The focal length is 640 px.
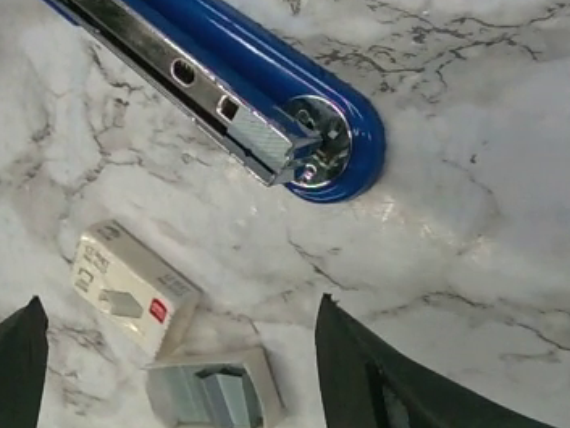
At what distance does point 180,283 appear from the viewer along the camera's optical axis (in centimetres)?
24.5

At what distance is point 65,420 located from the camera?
0.32 m

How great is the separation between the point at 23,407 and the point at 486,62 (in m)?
0.14

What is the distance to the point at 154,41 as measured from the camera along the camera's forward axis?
19.2cm

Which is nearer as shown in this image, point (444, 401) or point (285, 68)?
point (444, 401)

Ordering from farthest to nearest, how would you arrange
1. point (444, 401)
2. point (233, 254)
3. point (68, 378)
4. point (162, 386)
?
point (68, 378), point (162, 386), point (233, 254), point (444, 401)

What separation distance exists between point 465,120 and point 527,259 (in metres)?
0.04

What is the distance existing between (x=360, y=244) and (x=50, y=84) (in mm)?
152

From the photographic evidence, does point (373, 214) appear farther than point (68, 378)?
No

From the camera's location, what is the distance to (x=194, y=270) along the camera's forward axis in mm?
248

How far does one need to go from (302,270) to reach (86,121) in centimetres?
11.3

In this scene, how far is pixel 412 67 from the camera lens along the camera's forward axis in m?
0.19

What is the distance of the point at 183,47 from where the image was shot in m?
0.19

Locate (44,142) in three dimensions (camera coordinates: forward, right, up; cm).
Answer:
(27.5, -10.8, 3.2)

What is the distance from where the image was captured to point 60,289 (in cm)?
29.5

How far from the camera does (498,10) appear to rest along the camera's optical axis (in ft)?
0.57

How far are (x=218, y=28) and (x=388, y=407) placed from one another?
14.9 cm

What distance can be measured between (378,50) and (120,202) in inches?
4.94

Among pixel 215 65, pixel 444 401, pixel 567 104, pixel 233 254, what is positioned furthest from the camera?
pixel 233 254

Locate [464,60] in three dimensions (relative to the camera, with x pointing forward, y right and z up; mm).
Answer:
(180, 48, 41)

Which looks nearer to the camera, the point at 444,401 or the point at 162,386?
the point at 444,401

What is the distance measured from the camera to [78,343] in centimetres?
29.8

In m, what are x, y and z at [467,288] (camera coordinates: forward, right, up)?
(0.194, 0.053, -0.022)
